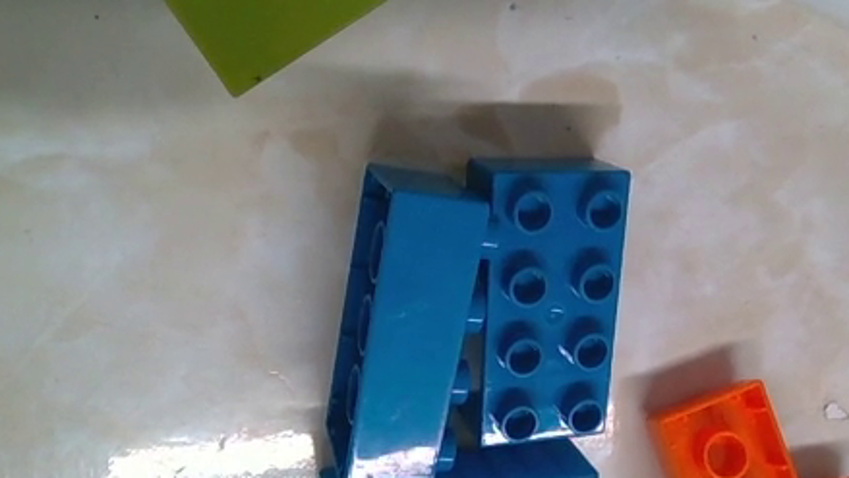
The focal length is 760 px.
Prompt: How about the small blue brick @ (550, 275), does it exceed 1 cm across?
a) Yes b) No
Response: a) Yes

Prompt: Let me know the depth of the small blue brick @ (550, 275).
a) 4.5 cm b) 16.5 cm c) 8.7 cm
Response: b) 16.5 cm

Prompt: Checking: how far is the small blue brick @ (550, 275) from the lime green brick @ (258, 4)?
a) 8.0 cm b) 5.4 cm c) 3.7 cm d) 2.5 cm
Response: a) 8.0 cm

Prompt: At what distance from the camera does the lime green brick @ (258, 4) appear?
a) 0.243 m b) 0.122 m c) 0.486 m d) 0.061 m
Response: b) 0.122 m

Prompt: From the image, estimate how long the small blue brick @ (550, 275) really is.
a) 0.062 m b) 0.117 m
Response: a) 0.062 m

